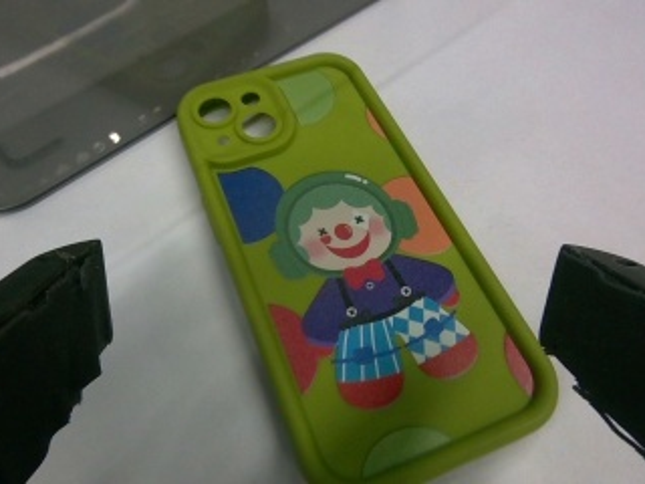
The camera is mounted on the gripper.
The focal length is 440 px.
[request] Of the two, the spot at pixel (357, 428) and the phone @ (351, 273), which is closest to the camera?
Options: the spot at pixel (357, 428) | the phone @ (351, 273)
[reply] the spot at pixel (357, 428)
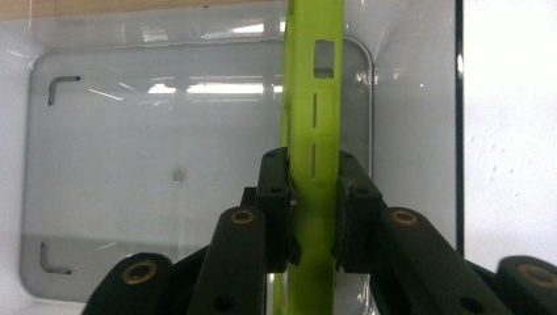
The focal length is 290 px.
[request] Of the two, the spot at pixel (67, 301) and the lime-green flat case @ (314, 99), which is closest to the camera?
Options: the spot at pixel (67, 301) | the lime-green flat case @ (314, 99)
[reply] the lime-green flat case @ (314, 99)
